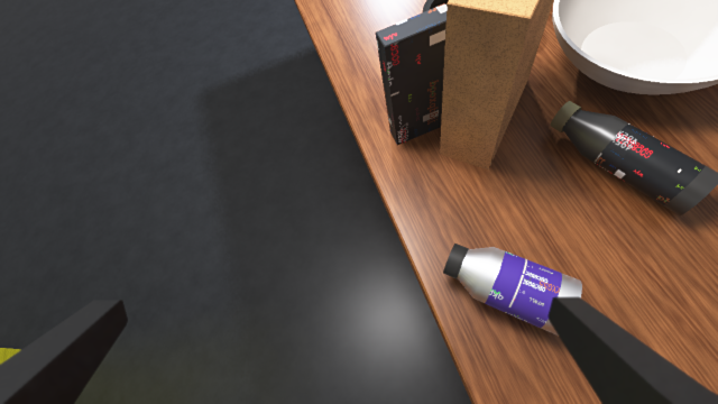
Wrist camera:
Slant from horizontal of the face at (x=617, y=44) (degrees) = 0
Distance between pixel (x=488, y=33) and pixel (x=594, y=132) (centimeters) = 17.4
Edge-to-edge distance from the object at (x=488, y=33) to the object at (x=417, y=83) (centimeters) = 0.7
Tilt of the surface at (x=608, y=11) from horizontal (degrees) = 43
